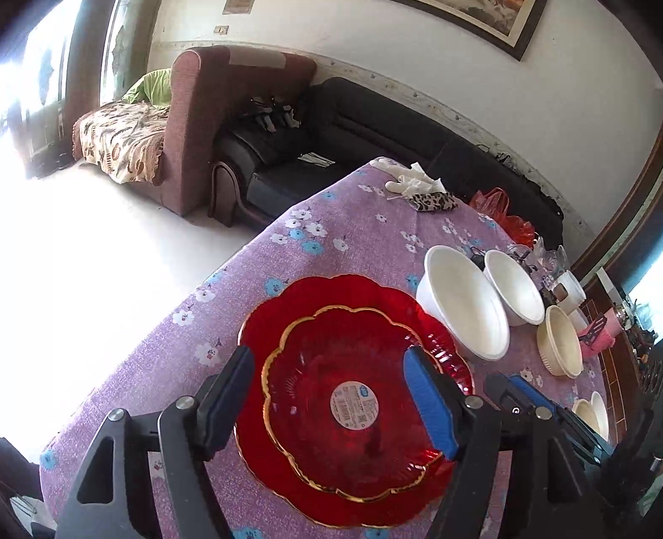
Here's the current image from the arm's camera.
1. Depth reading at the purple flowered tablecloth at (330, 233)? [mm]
325mm.
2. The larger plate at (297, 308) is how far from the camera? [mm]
203mm.
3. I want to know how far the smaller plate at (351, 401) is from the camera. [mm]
195mm.
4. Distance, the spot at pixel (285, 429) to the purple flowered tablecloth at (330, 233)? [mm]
235mm.
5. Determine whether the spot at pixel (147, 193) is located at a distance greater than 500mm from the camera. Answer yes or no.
Yes.
